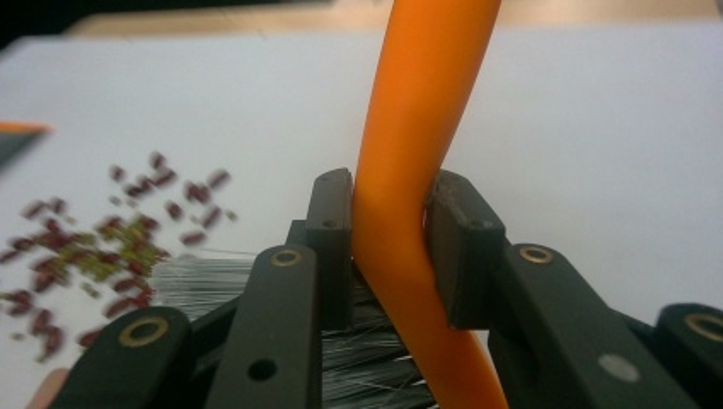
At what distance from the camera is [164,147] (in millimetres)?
300

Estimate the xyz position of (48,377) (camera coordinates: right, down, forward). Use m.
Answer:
(-0.162, 0.090, 0.191)

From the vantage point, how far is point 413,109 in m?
0.080

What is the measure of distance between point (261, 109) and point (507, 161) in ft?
0.647

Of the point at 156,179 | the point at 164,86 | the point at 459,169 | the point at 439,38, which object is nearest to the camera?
the point at 439,38

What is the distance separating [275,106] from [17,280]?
0.692 feet

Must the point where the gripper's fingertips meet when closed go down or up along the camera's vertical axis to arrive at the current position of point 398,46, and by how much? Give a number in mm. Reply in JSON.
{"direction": "up", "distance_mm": 40}

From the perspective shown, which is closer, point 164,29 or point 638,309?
point 638,309

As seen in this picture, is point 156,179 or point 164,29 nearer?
point 156,179

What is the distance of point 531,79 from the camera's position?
10.46 inches

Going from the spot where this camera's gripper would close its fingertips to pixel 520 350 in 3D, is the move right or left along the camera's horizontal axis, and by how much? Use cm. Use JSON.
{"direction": "right", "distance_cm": 2.1}

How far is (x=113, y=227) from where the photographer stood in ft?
0.824

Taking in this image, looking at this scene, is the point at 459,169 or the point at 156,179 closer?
the point at 459,169

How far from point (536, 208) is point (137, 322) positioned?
0.190m

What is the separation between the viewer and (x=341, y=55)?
0.338 m

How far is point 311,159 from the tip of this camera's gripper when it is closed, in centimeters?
15.6

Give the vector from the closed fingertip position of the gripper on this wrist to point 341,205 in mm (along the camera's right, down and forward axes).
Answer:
(-13, -6, -27)

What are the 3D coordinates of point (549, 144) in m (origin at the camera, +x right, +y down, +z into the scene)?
(0.115, -0.037, 0.224)

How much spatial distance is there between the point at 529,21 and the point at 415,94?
0.323 metres

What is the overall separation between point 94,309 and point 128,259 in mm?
32

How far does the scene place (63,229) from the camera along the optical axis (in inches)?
10.28

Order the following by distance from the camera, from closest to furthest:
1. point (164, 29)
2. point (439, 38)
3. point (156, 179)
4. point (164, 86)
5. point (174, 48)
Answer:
point (439, 38)
point (156, 179)
point (164, 86)
point (174, 48)
point (164, 29)

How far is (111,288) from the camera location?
0.218 metres

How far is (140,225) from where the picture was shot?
24.7 cm

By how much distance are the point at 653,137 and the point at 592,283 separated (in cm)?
10.8

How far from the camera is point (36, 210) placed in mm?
281

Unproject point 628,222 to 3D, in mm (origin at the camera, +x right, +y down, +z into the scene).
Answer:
(133, 9, 182)
